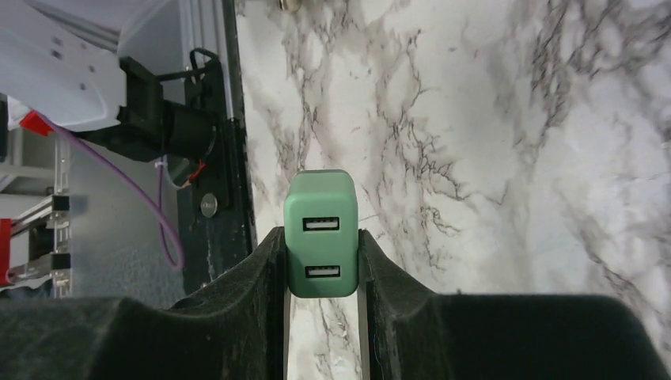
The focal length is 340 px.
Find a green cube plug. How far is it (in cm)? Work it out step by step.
Location: (320, 203)
Endpoints: (319, 170), (323, 297)
Size in pixels = √((323 - 319)² + (297 - 170)²) = 127 px
True size ≈ 4.8 cm
Depth = focal length × true size / size in pixels = 340 × 4.8 / 127 = 12.9 cm
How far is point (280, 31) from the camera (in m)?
0.385
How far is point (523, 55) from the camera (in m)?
0.243
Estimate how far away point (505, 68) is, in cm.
24.9
